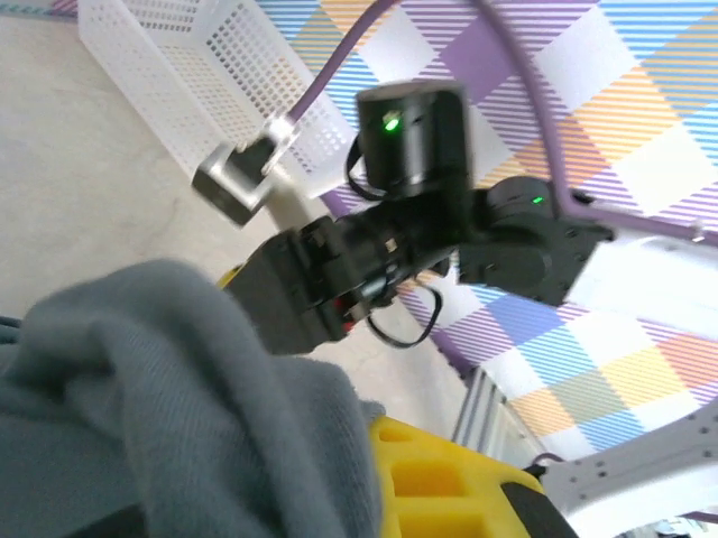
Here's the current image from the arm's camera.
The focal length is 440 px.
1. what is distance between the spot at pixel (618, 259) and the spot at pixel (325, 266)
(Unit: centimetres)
17.2 cm.
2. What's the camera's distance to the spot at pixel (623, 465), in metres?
0.382 m.
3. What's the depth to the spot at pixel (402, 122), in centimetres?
24.8 cm.
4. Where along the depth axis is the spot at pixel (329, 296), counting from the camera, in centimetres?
23.2 cm.
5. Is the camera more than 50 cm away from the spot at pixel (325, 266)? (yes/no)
No.
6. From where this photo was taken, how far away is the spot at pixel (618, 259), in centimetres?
25.6 cm.
